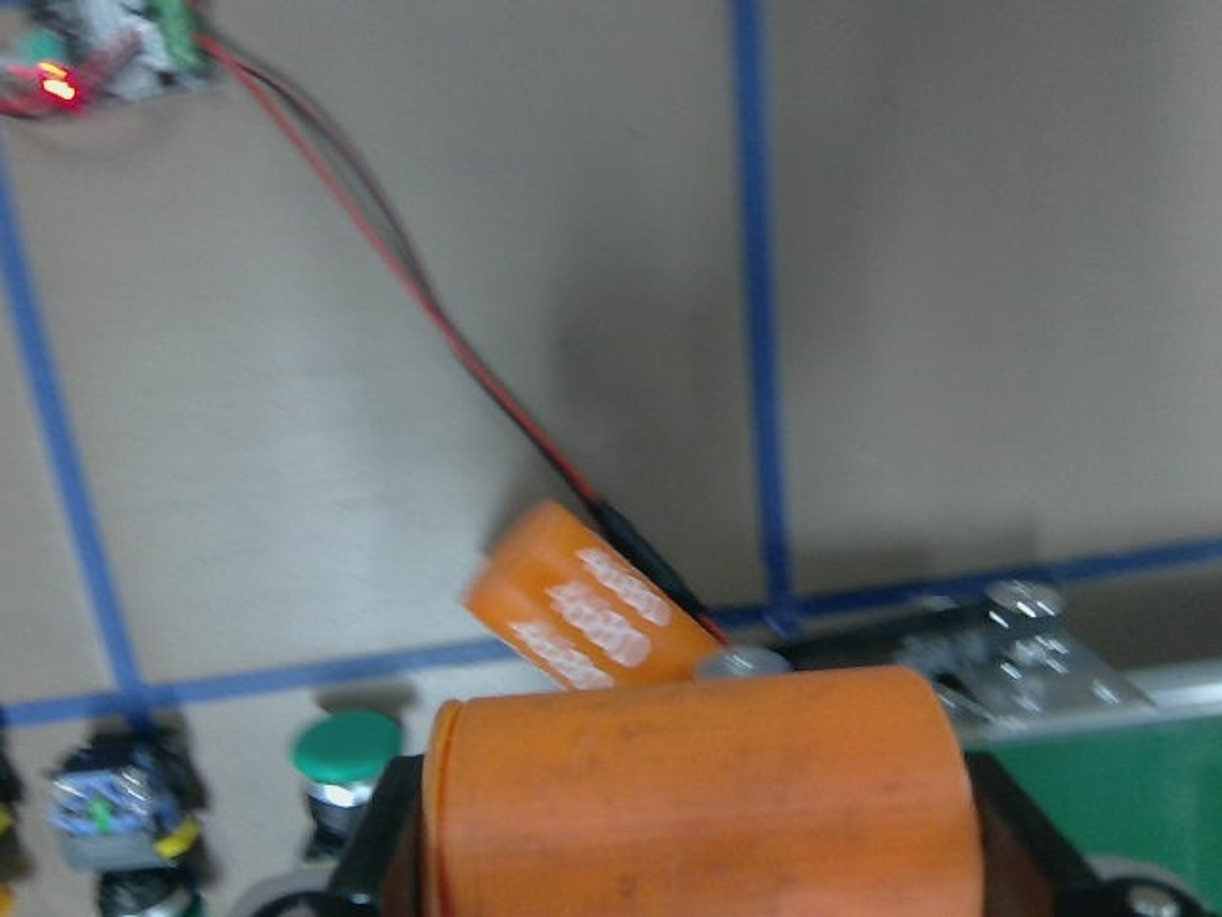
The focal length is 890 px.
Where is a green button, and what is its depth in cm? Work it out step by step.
Pixel: (350, 746)
Edge pixels: (293, 747), (400, 747)
Span in pixels = 400 − 293 = 107 px
Real span ≈ 3.6 cm
Distance from the camera = focal length × real span / span in pixels = 890 × 3.6 / 107 = 29.9 cm
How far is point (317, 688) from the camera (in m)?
0.33
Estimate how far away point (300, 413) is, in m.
0.30
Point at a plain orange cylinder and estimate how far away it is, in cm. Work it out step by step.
Pixel: (808, 793)
Edge pixels: (424, 792), (969, 792)
Span in pixels = 969 − 424 = 545 px
Real span ≈ 8.0 cm
Distance from the camera = focal length × real span / span in pixels = 890 × 8.0 / 545 = 13.1 cm
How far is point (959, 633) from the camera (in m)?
0.28
